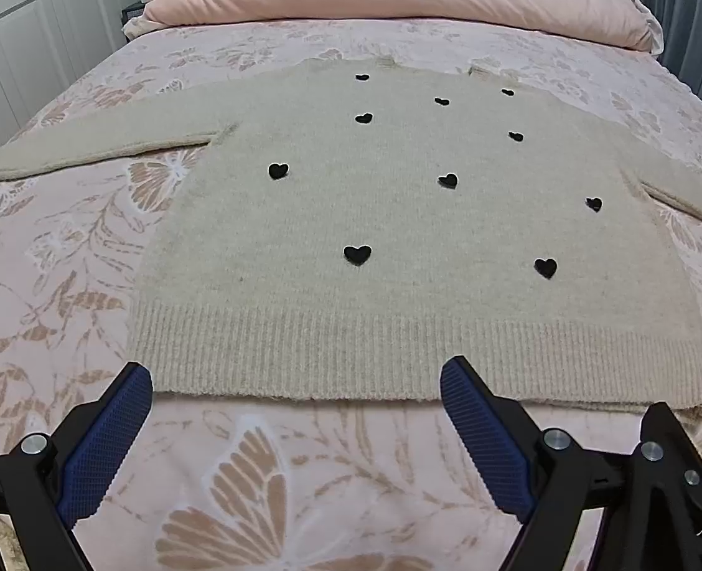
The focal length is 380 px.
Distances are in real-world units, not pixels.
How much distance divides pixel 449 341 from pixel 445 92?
38.7 centimetres

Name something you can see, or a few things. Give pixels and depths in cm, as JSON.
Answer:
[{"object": "beige knit sweater", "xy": [395, 223], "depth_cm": 30.5}, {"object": "bed", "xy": [271, 522], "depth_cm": 17.4}]

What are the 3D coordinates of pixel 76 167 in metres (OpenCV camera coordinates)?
(-0.334, -0.142, 0.365)

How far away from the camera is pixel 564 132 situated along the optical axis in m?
0.43

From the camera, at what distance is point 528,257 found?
28.6 cm

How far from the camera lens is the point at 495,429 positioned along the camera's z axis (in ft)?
0.26

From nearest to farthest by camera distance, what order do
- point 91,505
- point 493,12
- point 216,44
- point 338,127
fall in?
1. point 91,505
2. point 338,127
3. point 216,44
4. point 493,12

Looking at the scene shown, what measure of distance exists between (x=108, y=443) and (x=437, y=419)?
0.18 metres

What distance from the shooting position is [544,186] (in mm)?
346

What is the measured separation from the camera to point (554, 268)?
278 mm

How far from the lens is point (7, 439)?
16.7cm

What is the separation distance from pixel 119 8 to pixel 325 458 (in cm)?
210.5

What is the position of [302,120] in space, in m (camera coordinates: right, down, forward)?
(-0.051, -0.187, 0.405)

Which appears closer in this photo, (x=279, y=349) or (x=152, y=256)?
(x=279, y=349)

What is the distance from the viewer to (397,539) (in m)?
0.17

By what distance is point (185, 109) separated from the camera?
1.437ft

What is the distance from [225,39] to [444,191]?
0.64m
